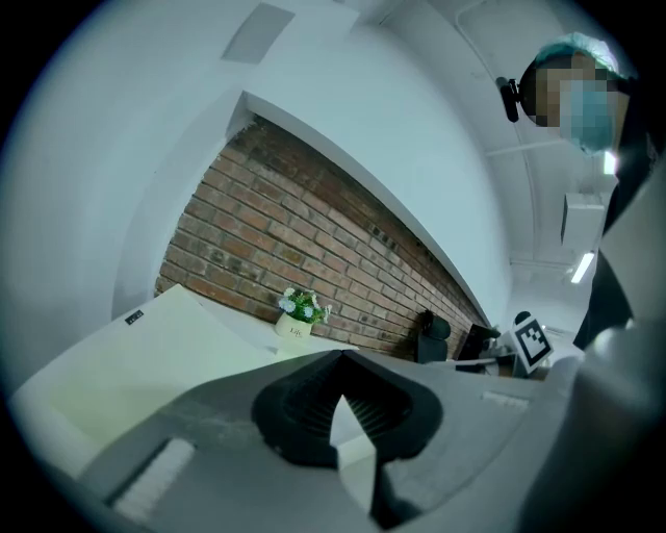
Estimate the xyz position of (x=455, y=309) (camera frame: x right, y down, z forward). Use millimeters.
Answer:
(1118, 379, 1242)

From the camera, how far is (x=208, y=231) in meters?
0.435

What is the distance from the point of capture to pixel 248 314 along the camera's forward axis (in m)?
0.521

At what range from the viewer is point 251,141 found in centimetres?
44.7

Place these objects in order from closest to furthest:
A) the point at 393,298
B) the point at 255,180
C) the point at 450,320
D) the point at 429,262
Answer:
1. the point at 255,180
2. the point at 393,298
3. the point at 429,262
4. the point at 450,320

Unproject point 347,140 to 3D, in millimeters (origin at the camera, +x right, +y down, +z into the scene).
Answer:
(38, -441, 446)

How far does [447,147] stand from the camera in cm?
74.7

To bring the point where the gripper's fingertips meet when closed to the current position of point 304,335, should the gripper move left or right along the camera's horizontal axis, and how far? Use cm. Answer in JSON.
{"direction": "left", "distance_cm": 11.8}

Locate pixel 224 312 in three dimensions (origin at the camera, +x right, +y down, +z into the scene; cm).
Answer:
(-36.4, 14.2, 44.1)

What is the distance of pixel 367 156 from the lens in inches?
19.50

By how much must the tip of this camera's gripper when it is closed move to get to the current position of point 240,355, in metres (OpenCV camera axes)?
(-0.230, 0.149, 0.199)

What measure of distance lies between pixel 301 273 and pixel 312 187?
0.341 meters

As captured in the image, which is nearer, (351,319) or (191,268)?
(191,268)

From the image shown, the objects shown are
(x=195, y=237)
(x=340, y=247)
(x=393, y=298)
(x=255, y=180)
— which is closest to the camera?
(x=195, y=237)

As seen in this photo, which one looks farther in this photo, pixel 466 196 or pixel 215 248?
pixel 466 196

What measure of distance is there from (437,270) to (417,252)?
28.3 cm

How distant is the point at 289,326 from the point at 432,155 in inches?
42.36

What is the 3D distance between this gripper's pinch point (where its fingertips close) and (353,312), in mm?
638

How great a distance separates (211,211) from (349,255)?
0.554m

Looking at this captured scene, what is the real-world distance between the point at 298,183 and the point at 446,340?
1.741 metres

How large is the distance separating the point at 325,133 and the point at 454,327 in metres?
1.813

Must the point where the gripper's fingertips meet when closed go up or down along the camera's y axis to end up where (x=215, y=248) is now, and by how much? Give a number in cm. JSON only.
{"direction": "up", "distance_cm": 12.4}

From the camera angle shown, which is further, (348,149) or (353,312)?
(353,312)

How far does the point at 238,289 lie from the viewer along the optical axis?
50.1 centimetres

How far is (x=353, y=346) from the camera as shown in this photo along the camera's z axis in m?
0.732

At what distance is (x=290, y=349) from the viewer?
1.368 feet

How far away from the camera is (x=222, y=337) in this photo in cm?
32.6
